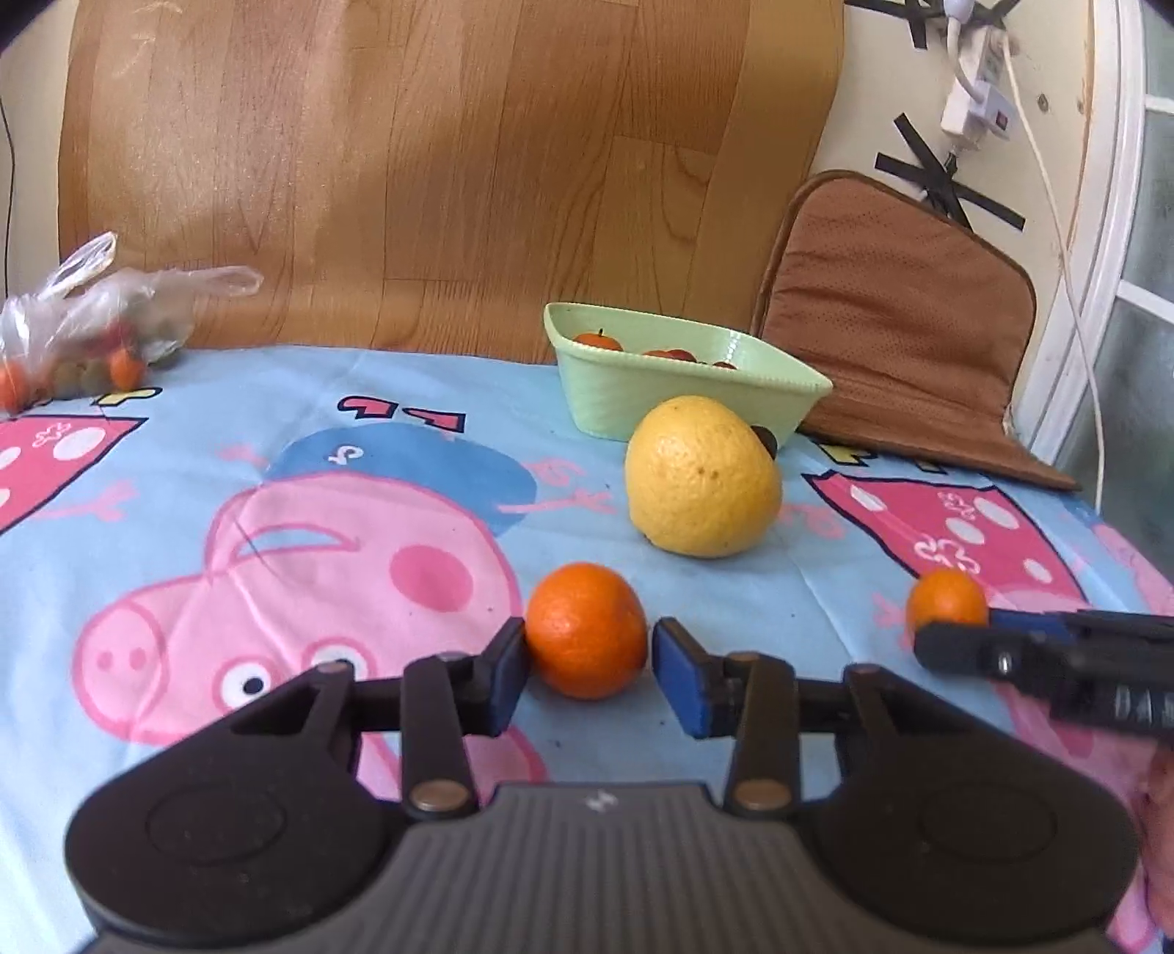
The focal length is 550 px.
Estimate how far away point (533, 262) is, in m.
0.43
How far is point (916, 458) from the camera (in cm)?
37.3
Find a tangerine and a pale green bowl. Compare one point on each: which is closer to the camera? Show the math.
Tangerine: at (585, 617), depth ≈ 13.4 cm
Pale green bowl: at (609, 389), depth ≈ 28.2 cm
Depths: 13.4 < 28.2
Closer to the camera: tangerine
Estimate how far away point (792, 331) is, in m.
0.47
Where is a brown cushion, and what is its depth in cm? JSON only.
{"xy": [919, 319], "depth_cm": 46.4}
